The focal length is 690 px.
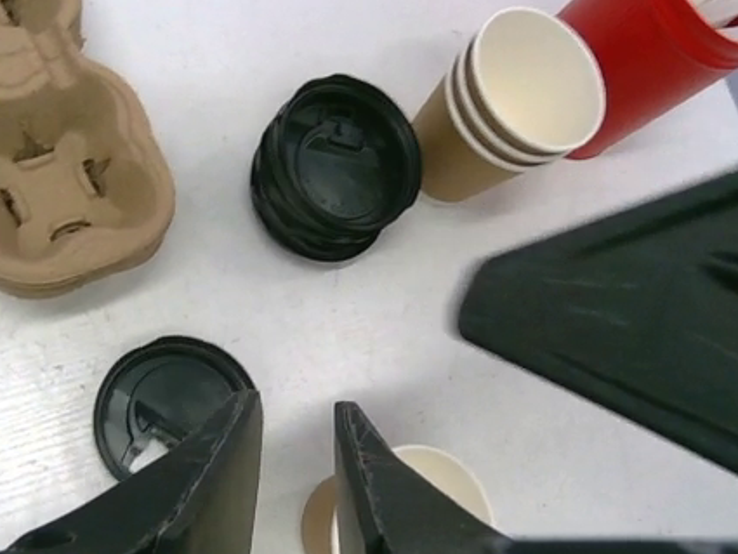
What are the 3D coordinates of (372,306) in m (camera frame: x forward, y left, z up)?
(0.448, -0.002, -0.020)

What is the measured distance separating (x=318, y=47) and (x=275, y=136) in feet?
0.44

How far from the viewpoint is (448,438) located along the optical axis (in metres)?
0.45

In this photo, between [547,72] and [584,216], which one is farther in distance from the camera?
[584,216]

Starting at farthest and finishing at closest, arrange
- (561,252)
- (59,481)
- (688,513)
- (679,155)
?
(679,155), (688,513), (59,481), (561,252)

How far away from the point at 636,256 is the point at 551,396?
41.0 cm

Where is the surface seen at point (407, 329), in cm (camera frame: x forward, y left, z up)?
(45.4, -2.5, -3.5)

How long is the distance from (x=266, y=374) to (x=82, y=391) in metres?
0.11

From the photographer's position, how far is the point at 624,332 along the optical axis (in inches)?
3.82

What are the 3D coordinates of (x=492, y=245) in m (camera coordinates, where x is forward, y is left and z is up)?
(0.502, -0.088, 0.022)

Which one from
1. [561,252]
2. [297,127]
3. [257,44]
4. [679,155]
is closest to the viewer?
[561,252]

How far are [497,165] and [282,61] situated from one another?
16.9cm

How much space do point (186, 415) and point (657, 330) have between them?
322 mm

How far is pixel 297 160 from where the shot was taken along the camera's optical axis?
38.9cm

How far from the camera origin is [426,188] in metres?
0.47

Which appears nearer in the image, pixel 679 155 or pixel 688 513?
pixel 688 513

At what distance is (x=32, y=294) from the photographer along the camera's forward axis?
1.036ft

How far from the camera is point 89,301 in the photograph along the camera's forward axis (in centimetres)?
37.4

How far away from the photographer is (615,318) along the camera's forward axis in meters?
0.10

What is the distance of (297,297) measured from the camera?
1.404 ft

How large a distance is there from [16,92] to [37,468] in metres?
0.19

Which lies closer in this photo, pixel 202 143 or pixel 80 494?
pixel 80 494

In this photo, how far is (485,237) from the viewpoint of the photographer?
501mm
